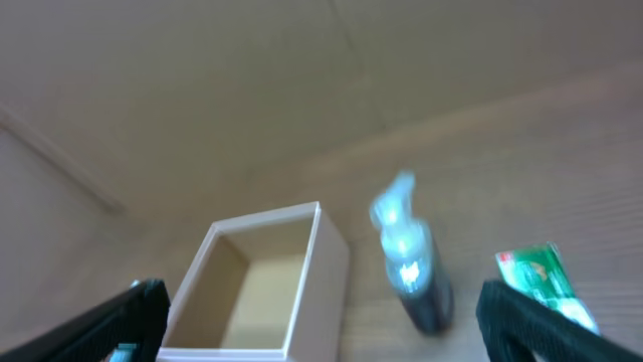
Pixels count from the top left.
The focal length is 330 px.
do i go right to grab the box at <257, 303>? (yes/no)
no
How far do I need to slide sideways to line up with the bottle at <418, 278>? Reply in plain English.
Roughly 86 millimetres to the right.
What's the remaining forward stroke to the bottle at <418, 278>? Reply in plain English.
152 millimetres ahead.
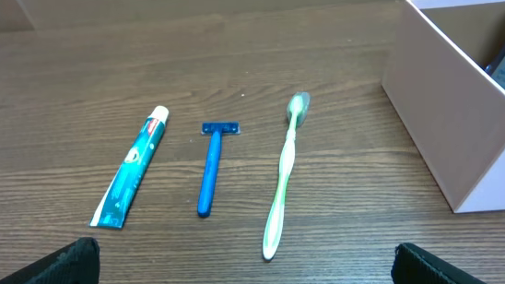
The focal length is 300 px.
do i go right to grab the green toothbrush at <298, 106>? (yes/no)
yes
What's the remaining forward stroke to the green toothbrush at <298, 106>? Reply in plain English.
240 millimetres ahead.
